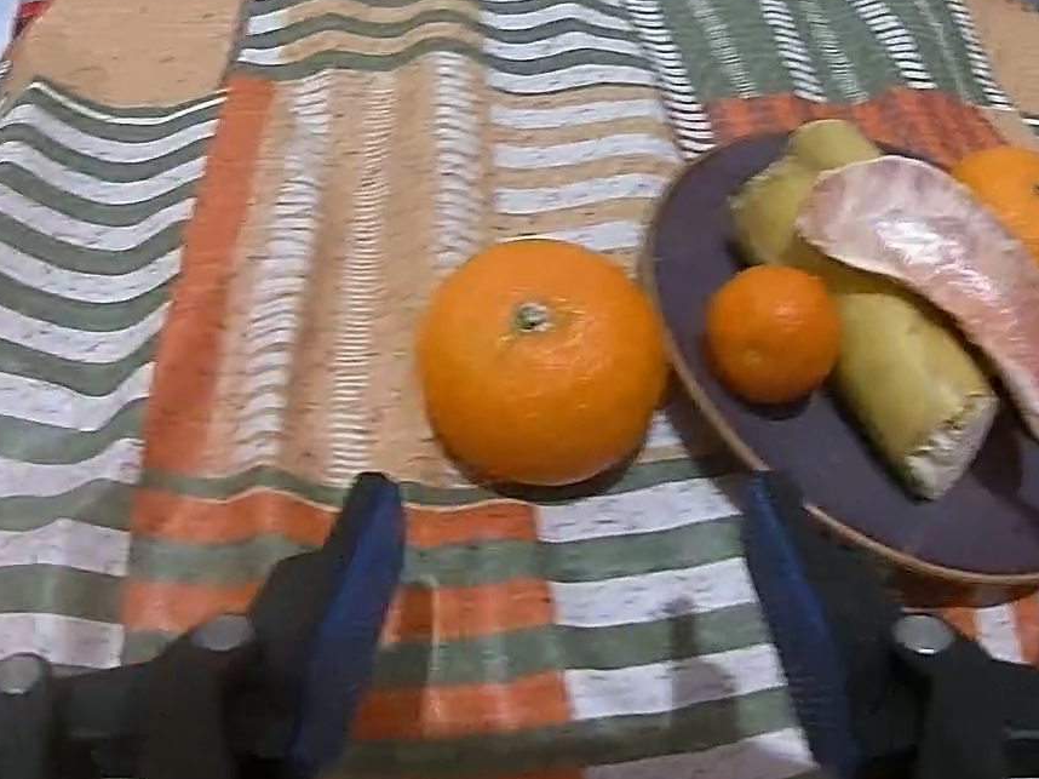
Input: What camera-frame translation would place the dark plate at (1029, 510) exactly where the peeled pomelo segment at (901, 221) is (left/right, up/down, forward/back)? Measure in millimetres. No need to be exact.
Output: left by 48, up by 86, forward by 2
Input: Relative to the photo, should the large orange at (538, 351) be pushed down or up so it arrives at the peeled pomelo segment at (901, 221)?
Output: up
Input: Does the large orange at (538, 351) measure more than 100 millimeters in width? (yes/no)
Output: No
